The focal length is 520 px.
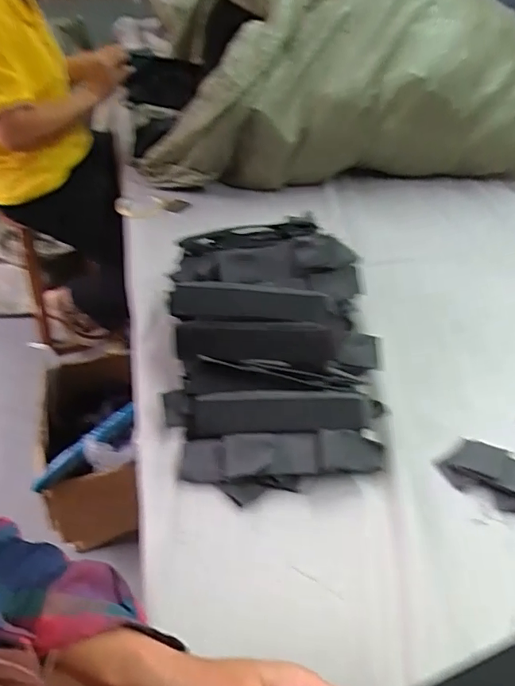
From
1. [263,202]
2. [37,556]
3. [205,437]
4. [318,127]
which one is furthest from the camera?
[263,202]

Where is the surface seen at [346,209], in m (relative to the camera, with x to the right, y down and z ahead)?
(0.183, -0.275, 1.074)

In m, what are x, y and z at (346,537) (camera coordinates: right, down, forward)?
(0.089, 0.195, 0.522)

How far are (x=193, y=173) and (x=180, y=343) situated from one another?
1.894 feet

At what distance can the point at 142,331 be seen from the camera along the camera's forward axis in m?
0.778

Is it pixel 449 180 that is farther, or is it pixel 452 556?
pixel 449 180

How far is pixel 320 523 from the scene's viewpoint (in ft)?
1.739

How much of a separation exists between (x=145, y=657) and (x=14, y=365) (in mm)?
1984

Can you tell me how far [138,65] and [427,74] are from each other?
0.672m

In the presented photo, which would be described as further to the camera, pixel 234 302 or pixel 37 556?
pixel 234 302

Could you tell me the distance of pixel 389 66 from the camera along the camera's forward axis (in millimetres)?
990

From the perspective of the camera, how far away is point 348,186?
1107mm

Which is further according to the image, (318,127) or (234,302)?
(318,127)

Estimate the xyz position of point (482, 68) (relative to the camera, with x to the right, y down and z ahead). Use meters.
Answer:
(0.433, -0.527, 1.005)

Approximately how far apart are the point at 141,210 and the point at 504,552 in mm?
891

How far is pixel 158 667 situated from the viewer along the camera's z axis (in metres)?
0.289

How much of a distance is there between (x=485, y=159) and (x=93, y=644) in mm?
1190

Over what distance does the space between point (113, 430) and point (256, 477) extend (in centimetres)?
77.4

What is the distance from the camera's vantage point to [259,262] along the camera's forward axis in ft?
2.214

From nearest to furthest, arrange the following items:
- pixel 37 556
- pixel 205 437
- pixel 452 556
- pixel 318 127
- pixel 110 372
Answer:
pixel 37 556 < pixel 452 556 < pixel 205 437 < pixel 318 127 < pixel 110 372

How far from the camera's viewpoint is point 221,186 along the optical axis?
1131 millimetres

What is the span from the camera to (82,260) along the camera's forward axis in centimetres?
167.7

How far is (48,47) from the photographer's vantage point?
1.262 metres
